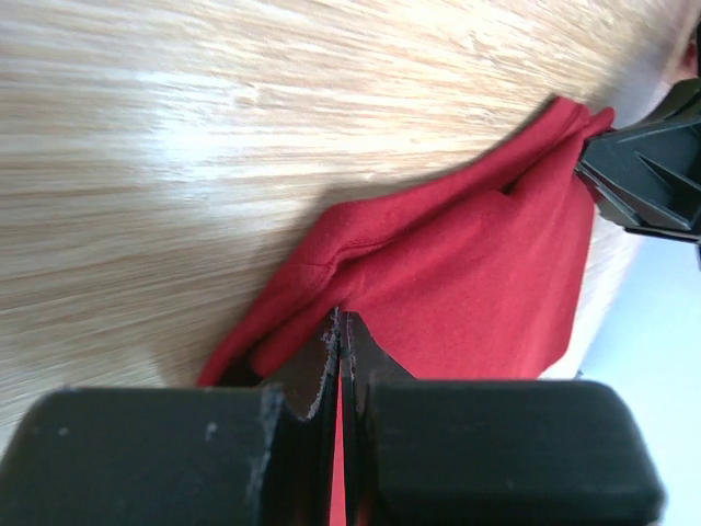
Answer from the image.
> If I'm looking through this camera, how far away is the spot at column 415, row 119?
145 millimeters
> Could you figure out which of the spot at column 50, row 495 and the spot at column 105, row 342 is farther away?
The spot at column 105, row 342
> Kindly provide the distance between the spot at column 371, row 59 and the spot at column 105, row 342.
102 millimeters
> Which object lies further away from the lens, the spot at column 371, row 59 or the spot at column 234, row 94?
The spot at column 371, row 59
